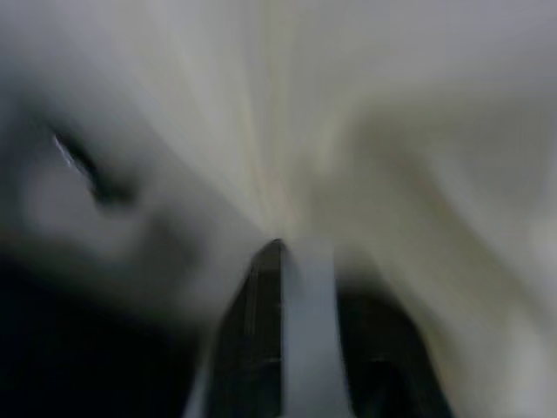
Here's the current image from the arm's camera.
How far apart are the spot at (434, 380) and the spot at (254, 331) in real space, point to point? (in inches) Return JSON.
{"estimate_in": 1.4}
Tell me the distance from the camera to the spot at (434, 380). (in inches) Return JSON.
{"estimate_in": 2.6}
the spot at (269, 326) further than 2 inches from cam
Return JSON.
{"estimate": true}
